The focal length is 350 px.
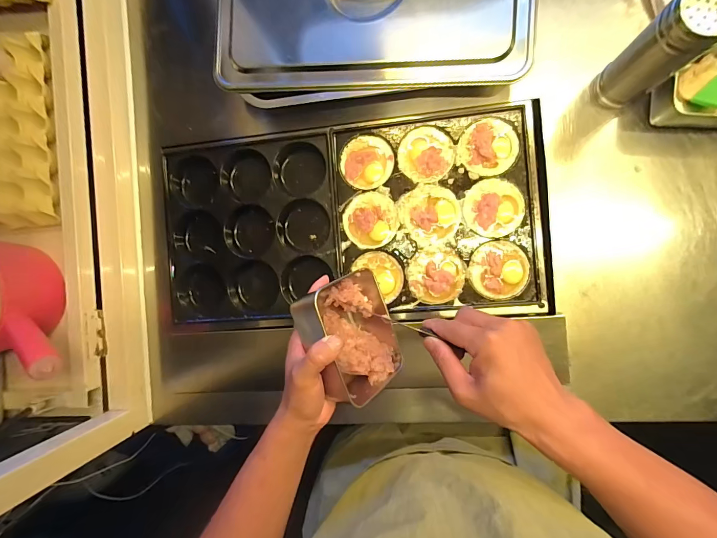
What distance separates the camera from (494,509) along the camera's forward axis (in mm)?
290

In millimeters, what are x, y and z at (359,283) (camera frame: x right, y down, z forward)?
(2, 19, 447)

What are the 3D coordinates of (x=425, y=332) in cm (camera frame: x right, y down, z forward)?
(6.9, 6.5, 35.6)

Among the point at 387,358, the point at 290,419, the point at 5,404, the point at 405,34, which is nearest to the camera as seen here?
the point at 290,419

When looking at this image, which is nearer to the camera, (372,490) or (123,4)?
(372,490)

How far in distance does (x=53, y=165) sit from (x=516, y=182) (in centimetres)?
68.2

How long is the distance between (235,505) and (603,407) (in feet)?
1.606

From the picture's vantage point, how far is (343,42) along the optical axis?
1.594 feet

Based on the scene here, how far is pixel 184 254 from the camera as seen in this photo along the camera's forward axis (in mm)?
566

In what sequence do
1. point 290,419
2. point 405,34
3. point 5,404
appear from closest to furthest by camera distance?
point 290,419 < point 405,34 < point 5,404

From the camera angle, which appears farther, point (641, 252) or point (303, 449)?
point (641, 252)

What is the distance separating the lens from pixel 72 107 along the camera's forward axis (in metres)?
0.535

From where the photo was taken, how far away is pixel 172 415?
60.5 centimetres

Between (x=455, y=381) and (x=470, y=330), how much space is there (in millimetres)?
51

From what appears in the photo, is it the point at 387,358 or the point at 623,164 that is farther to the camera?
the point at 623,164

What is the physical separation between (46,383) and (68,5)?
24.38 inches

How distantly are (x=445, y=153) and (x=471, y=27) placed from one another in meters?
0.160

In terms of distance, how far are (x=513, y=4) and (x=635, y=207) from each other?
0.322 metres

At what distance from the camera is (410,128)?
0.501m

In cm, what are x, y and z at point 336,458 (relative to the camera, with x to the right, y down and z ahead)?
(-3.5, 30.7, 55.8)

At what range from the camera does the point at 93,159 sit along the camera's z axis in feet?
1.817

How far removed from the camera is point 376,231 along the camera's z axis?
514mm

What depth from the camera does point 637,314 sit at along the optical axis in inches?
18.91
